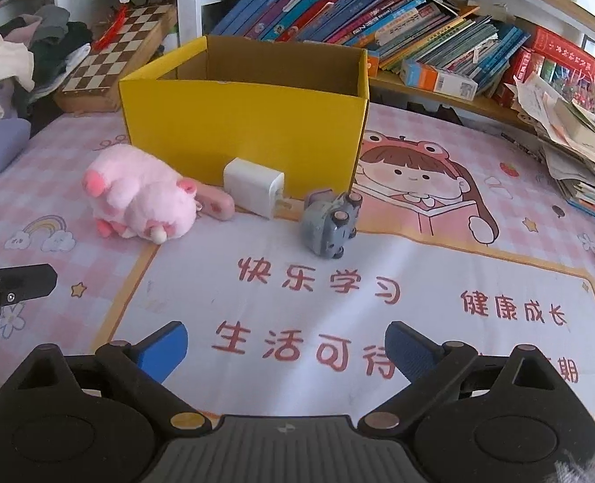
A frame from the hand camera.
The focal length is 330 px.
Relative to the camera, the pink plush toy at pixel (140,193) sits at a depth of 0.241 m.
The vector from the open yellow cardboard box at pixel (247,128) to the pink plush toy at pixel (140,193) has a length of 0.110 m.
The estimated distance from the pink cartoon mat at pixel (295,287) to the grey toy car at pixel (331,224) is 0.057 m.
The distance between the lens and the pink cartoon mat at pixel (295,287) is 0.259 m.
The real-world distance between the spot at (76,212) and the white charger block at pixel (253,186) is approximately 0.199 m.
distance from the spot at (76,287) to the spot at (236,106) is roughly 0.210 m
The distance separating the spot at (517,140) and the spot at (500,24) is roughly 0.253 m.
